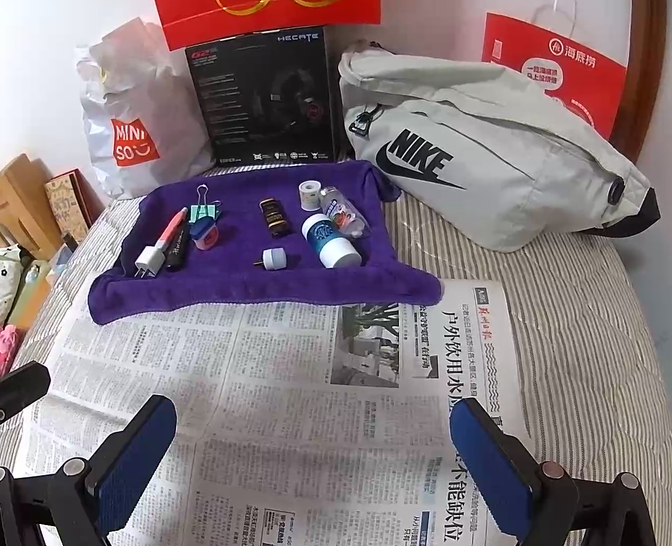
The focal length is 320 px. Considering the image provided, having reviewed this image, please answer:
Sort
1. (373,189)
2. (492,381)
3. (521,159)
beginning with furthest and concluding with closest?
(373,189), (521,159), (492,381)

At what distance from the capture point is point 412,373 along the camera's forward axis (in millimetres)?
270

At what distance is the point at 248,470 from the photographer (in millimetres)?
209

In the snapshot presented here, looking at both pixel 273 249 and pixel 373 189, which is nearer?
pixel 273 249

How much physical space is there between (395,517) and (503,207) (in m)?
0.32

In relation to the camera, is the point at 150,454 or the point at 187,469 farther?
the point at 187,469

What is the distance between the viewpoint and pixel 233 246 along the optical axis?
387 mm

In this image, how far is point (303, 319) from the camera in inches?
12.44

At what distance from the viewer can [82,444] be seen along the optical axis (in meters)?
0.21

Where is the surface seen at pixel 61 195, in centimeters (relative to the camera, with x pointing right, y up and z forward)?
(-76.9, 24.8, 65.1)

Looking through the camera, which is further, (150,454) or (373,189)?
(373,189)

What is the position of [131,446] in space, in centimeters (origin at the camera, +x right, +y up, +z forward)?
(-5.8, -4.8, 6.8)

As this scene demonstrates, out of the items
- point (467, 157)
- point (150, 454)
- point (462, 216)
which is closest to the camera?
point (150, 454)

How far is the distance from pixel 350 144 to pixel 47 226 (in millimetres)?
902

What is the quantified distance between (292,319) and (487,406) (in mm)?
204

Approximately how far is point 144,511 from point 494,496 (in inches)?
10.62

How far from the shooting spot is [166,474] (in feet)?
0.66

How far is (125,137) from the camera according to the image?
394 millimetres

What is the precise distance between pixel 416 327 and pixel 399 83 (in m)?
0.30

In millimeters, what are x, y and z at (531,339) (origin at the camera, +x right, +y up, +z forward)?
(204, -63, 285)

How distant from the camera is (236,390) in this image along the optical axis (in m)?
0.27

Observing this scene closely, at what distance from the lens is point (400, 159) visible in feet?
1.32

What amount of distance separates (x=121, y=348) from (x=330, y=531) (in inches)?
11.37
